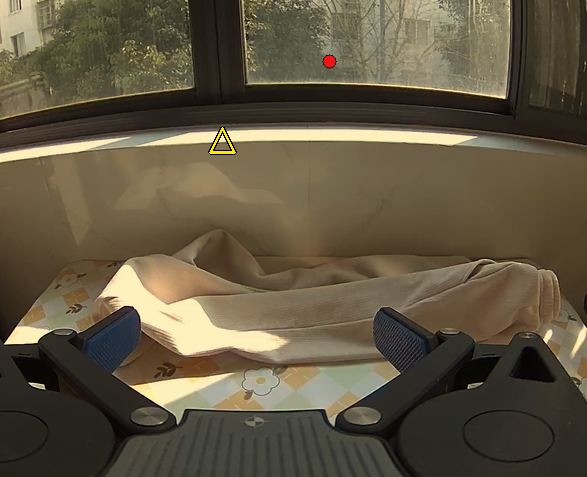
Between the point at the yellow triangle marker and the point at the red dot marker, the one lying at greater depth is the point at the red dot marker.
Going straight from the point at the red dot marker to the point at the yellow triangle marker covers 309mm.
